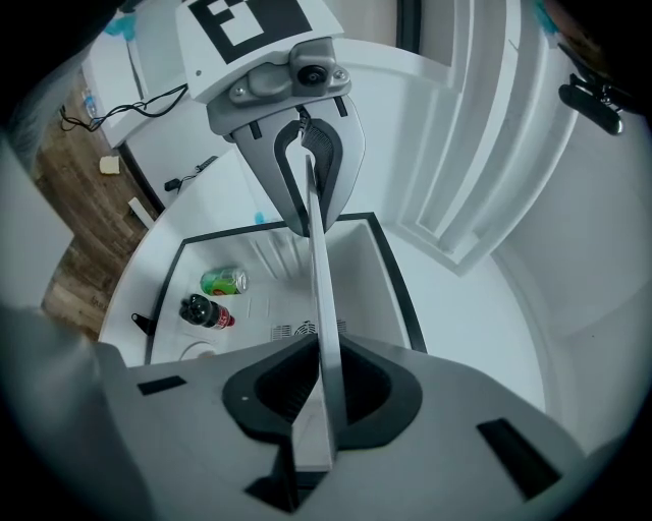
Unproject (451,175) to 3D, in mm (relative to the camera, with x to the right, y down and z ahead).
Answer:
(824, -552, 767)

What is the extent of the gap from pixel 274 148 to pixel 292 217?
5.4cm

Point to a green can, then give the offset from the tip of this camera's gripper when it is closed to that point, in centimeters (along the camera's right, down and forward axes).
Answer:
(224, 281), offset (-21.4, -0.5, 19.1)

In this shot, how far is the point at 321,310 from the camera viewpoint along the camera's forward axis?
9.1cm

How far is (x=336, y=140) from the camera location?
96mm

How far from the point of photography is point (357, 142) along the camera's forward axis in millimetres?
97

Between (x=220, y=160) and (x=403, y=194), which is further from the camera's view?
(x=403, y=194)

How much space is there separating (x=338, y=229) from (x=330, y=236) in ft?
0.076

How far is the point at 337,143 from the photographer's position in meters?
0.097

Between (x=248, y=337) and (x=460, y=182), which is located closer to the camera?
(x=248, y=337)

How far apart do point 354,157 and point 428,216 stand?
1.311m

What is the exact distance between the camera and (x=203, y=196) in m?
0.383

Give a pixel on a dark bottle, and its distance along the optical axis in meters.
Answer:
(204, 312), 0.243 meters

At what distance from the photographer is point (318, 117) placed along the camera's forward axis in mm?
83

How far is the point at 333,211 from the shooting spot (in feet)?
0.412

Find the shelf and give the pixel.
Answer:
(318, 285)

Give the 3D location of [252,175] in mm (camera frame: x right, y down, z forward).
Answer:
(-399, -453, 721)

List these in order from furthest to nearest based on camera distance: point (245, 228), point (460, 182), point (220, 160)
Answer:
1. point (460, 182)
2. point (220, 160)
3. point (245, 228)

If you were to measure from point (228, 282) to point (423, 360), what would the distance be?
1.152 ft

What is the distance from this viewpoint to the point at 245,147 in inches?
3.37
